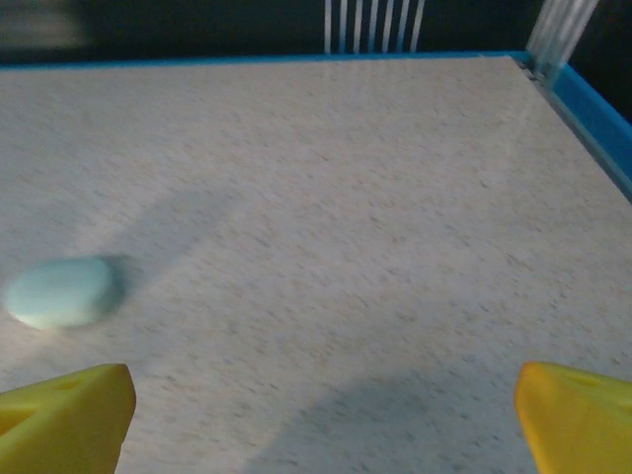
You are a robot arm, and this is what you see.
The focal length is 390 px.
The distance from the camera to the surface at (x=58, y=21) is 450 mm.
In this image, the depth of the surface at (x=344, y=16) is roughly 462 mm.
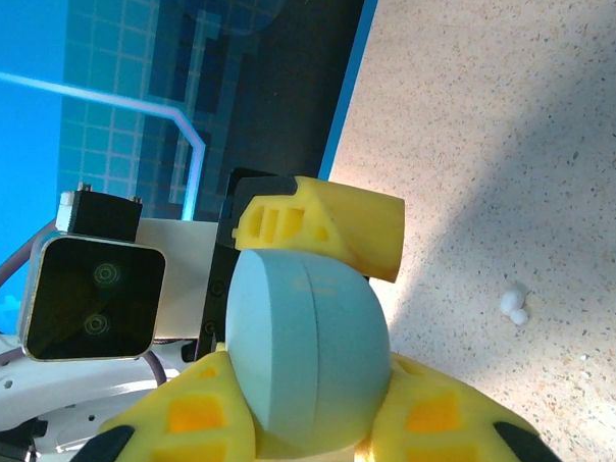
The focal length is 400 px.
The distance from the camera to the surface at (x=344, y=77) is 669 mm.
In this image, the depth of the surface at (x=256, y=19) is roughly 603 mm.
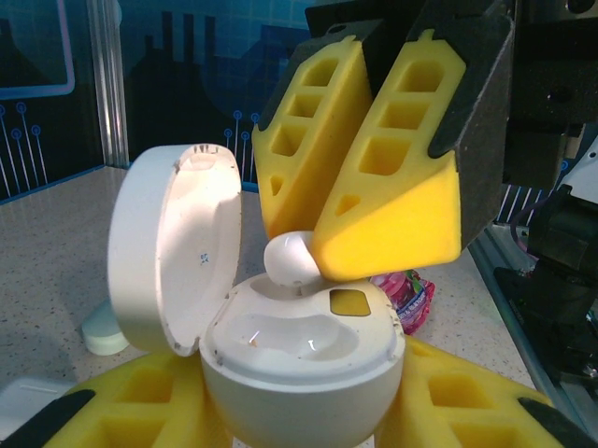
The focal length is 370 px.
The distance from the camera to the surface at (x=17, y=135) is 583 mm.
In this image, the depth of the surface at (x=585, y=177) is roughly 350 mm.
